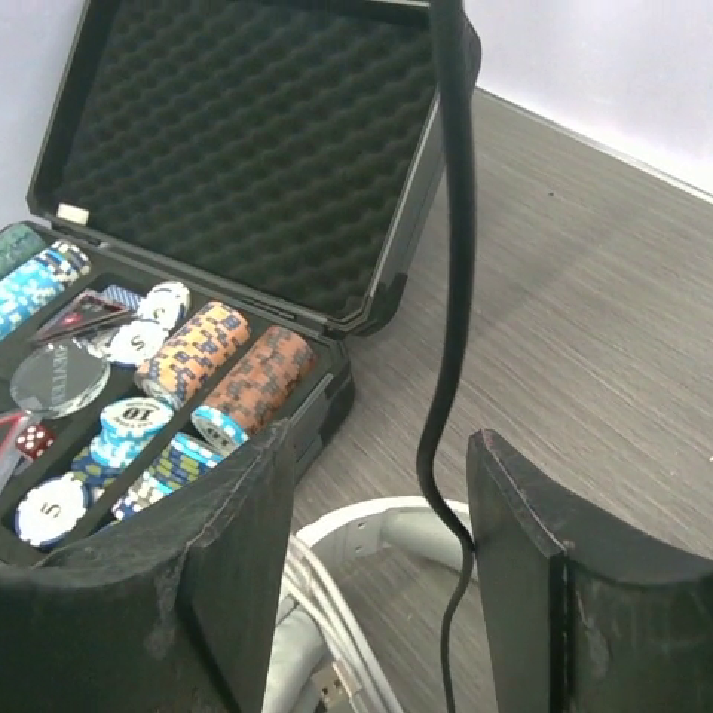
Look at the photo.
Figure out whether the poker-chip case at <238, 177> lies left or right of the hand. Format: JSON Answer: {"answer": "left"}
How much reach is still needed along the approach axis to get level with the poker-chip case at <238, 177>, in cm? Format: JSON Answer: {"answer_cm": 32.4}
